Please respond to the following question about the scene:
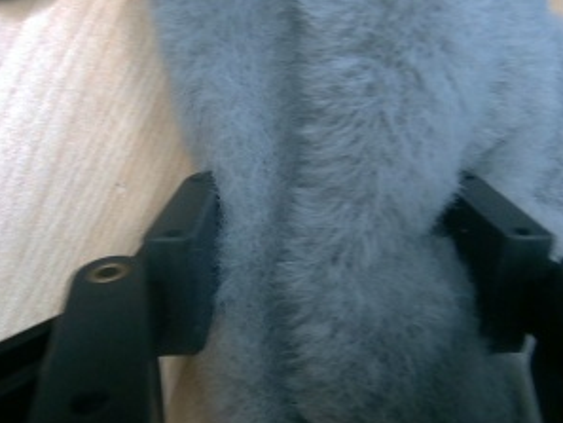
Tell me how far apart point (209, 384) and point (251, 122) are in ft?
0.190

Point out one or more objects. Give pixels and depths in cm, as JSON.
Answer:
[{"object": "mitten", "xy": [353, 103], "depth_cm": 8.7}]

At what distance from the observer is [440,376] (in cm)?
8.1

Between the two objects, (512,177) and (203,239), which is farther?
(512,177)

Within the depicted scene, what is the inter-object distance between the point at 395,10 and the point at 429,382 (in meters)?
0.078

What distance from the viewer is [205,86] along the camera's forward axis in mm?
97

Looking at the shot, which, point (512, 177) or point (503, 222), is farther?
point (512, 177)

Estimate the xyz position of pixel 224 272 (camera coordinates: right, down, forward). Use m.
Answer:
(-0.012, 0.013, 0.089)

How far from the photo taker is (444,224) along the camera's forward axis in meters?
0.089

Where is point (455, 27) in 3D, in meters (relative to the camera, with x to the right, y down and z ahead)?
(0.040, -0.042, 0.090)

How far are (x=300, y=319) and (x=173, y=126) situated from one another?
5.7cm

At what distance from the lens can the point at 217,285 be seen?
0.088 meters

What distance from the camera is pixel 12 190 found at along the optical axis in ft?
0.323

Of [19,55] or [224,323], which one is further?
[19,55]

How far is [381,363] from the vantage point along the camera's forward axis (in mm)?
80

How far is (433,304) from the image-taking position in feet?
0.270

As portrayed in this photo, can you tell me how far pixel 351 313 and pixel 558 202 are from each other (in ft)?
0.227

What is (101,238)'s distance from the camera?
0.101m
